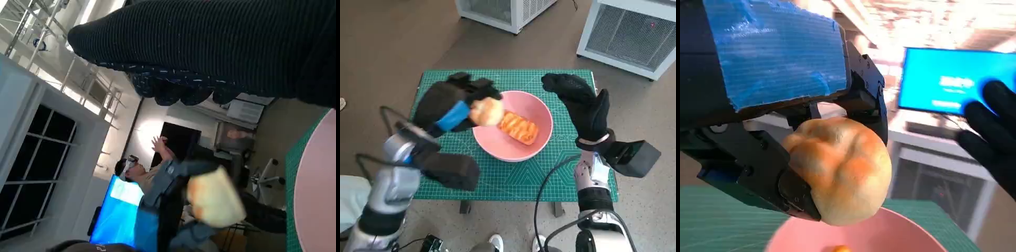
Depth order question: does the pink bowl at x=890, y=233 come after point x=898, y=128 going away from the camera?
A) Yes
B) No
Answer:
B)
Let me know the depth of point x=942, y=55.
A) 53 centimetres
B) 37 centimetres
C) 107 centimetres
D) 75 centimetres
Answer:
C)
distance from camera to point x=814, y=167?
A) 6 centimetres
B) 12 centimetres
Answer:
B)
